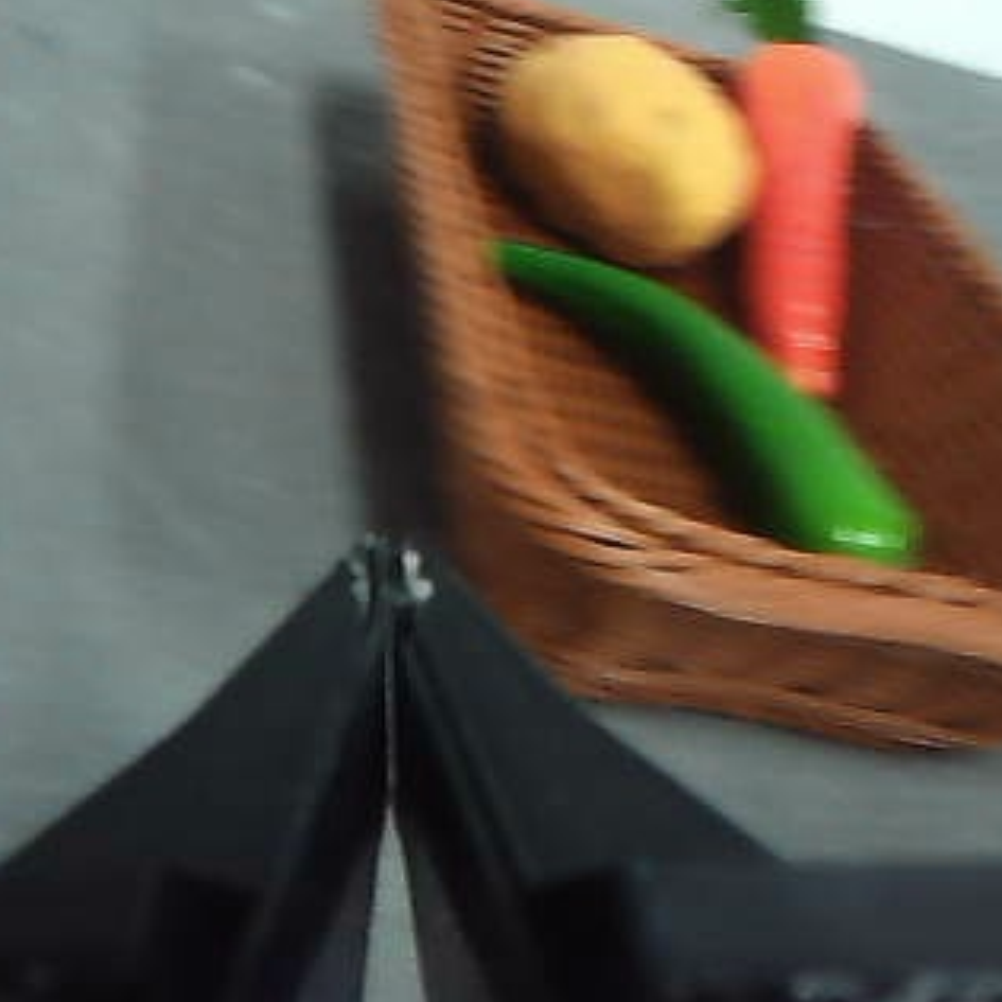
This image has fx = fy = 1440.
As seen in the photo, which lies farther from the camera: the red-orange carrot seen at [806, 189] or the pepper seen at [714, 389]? red-orange carrot
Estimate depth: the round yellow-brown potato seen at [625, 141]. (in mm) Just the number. 431
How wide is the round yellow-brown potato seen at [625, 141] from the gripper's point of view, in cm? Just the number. 8.7
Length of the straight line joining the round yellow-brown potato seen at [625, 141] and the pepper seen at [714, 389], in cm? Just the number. 9.2
